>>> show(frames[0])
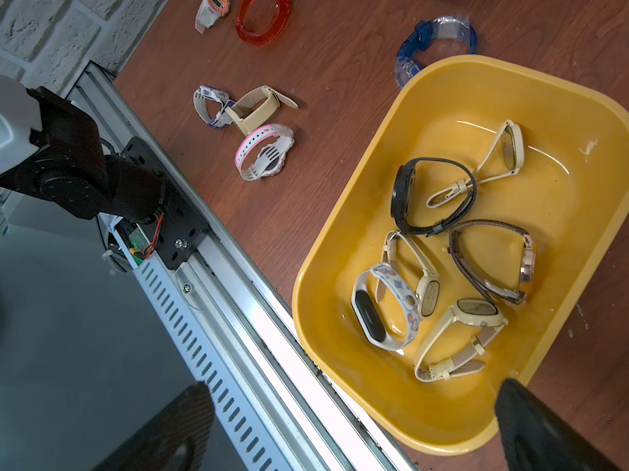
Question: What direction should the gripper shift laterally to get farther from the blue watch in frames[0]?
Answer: left

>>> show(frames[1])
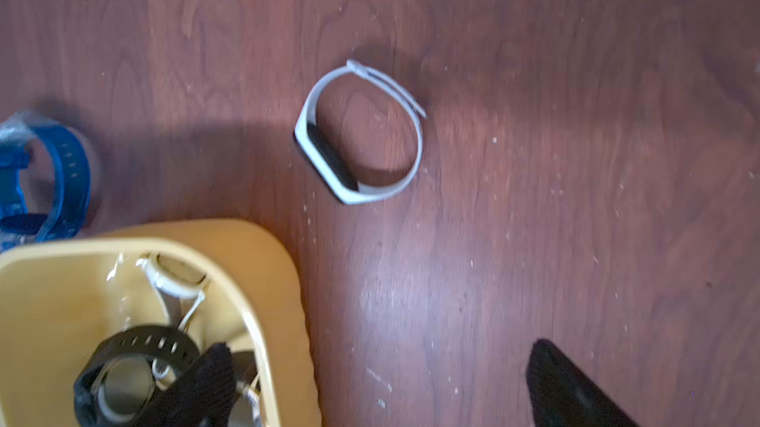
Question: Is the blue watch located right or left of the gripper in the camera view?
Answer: left

